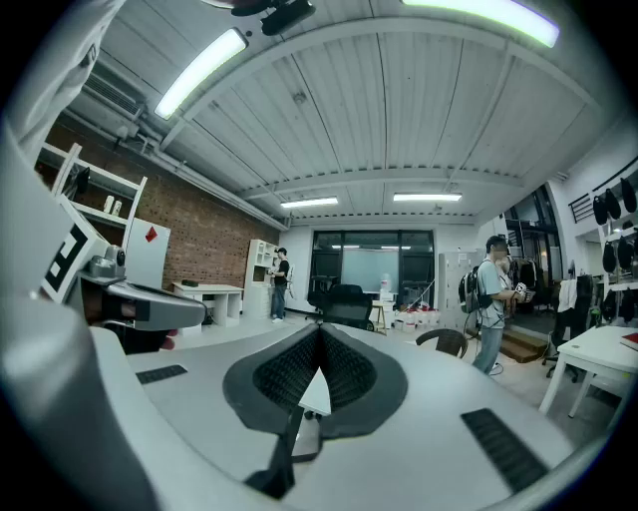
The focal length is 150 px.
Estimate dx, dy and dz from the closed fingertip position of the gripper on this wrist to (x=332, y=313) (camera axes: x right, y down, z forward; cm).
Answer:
(12.9, 58.8, 135.9)

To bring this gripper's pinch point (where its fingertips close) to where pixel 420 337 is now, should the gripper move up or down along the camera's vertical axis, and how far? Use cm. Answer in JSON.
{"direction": "down", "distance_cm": 85.6}

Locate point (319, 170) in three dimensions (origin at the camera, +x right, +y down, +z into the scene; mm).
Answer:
(-16, -1391, 2438)

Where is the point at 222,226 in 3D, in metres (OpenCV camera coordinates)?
(-2.195, -0.553, 3.044)

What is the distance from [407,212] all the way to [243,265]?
4423 mm

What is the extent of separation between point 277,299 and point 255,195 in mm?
2382

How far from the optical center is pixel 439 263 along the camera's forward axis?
3131mm

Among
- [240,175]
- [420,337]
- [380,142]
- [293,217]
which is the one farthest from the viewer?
[293,217]

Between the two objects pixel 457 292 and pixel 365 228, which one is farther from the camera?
pixel 365 228

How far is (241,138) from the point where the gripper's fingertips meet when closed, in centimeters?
260.2

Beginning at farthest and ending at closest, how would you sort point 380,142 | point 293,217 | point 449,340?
1. point 293,217
2. point 380,142
3. point 449,340

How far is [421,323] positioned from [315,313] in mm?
2678

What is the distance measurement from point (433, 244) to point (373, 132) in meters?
3.360

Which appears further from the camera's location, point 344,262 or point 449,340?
point 344,262

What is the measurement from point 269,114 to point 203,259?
2.813m

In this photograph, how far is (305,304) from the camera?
421.4 centimetres

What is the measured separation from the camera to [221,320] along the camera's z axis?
2480 mm

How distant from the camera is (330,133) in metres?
1.677

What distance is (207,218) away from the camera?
2.681 m

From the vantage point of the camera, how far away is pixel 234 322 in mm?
2656

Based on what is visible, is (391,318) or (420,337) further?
(391,318)

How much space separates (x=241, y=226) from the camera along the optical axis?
356.3 cm

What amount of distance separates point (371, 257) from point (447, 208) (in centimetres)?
235.8

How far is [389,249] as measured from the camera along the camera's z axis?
403.9 centimetres

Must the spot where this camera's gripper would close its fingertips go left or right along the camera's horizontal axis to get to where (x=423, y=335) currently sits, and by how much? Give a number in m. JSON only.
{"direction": "right", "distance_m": 1.076}

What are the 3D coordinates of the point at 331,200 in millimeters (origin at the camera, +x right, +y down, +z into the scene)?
(203, -930, 2701)

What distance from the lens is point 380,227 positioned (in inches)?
159.15
